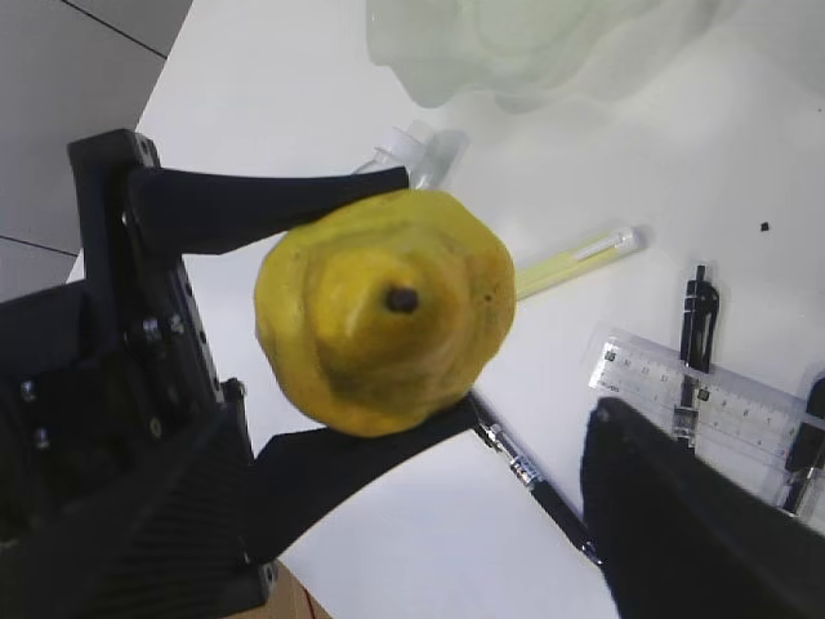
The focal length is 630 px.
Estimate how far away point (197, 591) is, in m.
0.10
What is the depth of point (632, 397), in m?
0.35
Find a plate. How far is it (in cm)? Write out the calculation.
Pixel: (514, 47)
Edges: (369, 56), (673, 56)
Apparent size = 673 - 369 = 304 px
Real size: about 20.5 cm
Depth = focal length * real size / apparent size = 630 * 20.5 / 304 = 42.5 cm
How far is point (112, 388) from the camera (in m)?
0.15
